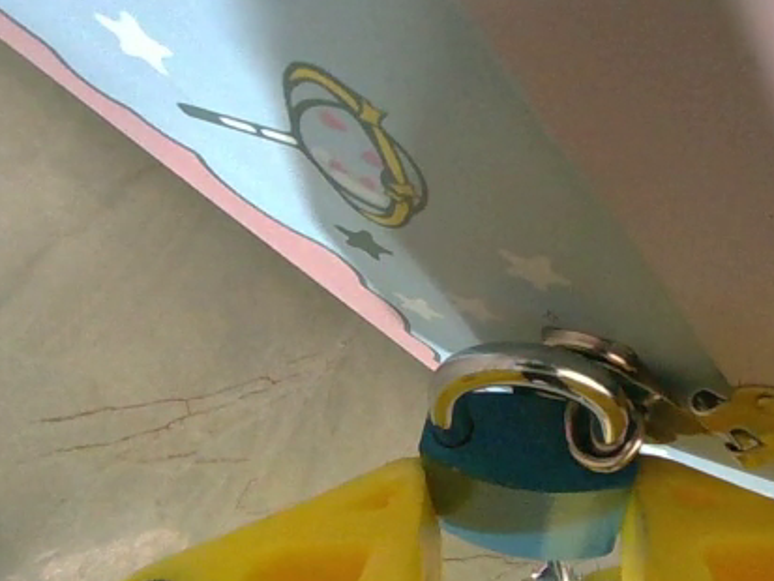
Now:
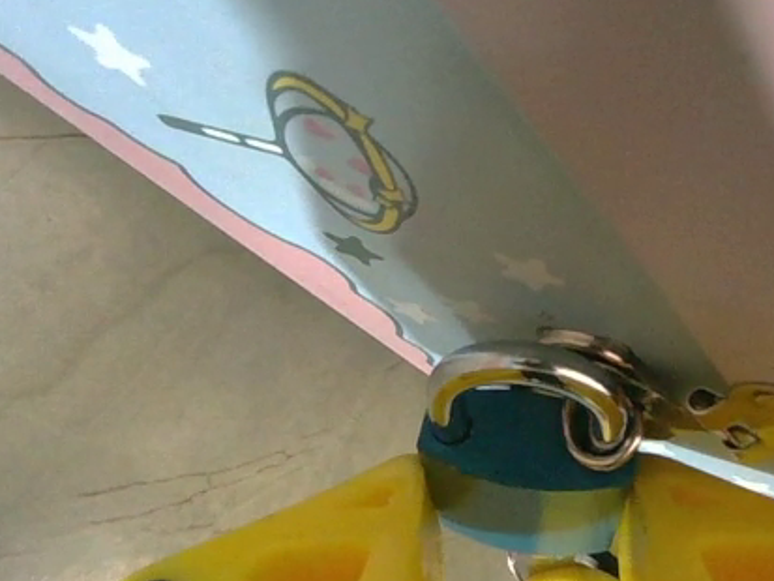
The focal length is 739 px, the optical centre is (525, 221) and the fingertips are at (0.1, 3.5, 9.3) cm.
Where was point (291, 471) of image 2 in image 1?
[278, 397]
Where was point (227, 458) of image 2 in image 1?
[206, 383]
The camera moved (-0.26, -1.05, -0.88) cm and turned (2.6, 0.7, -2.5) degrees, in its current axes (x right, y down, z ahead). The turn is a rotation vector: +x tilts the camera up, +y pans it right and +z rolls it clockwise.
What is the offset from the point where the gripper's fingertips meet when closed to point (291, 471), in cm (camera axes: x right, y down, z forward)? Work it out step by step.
In image 1: (278, 397)
Lens distortion: small
With the camera's turn undone = (278, 397) rotated by (-2.6, -0.7, 2.5) degrees = (257, 422)
Disparity in y = 422 − 471 = -49 px
Pixels from centre = 422 − 221 = 201 px
Depth = (focal length × move down − pixels from centre × move ahead) / disparity = (739 × (-1.05) − 201 × (-0.88)) / (-49) = (-775.95 − (-176.88)) / (-49) = -599.07 / (-49) = 12.2 cm
Right of the camera = (x − centre x) × depth / focal length = (291 − 525) × 12.2 / 739 = -3.9 cm
Down from the camera = (y − centre y) × depth / focal length = (471 − 221) × 12.2 / 739 = 4.1 cm
Offset = (right, down, depth) − fingertips = (-3.9, 4.1, 12.2) − (0.1, 3.5, 9.3) = (-4.0, 0.6, 2.9) cm
If I closed now, would that point be between the fingertips? no
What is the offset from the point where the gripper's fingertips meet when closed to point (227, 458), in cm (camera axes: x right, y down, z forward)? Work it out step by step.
In image 1: (206, 383)
Lens distortion: small
With the camera's turn undone = (206, 383) rotated by (-2.6, -0.7, 2.5) degrees = (184, 405)
Disparity in y = 405 − 458 = -53 px
Pixels from centre = 405 − 221 = 184 px
Depth = (focal length × move down − pixels from centre × move ahead) / disparity = (739 × (-1.05) − 184 × (-0.88)) / (-53) = (-775.95 − (-161.92)) / (-53) = -614.03 / (-53) = 11.6 cm
Right of the camera = (x − centre x) × depth / focal length = (227 − 525) × 11.6 / 739 = -4.7 cm
Down from the camera = (y − centre y) × depth / focal length = (458 − 221) × 11.6 / 739 = 3.7 cm
Offset = (right, down, depth) − fingertips = (-4.7, 3.7, 11.6) − (0.1, 3.5, 9.3) = (-4.8, 0.2, 2.3) cm
If I closed now, would that point be between the fingertips? no
